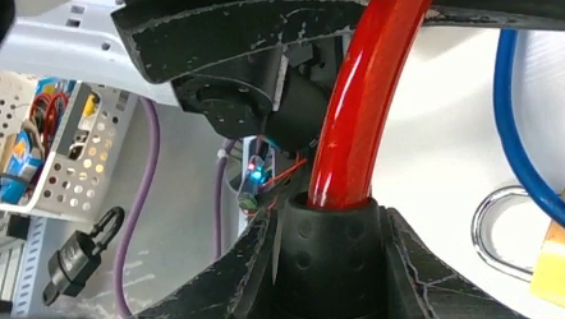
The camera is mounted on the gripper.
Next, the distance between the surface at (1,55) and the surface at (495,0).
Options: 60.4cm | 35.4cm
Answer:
35.4cm
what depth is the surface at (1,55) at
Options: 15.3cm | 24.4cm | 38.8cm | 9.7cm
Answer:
38.8cm
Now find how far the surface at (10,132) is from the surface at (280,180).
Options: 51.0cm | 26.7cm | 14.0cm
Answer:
51.0cm
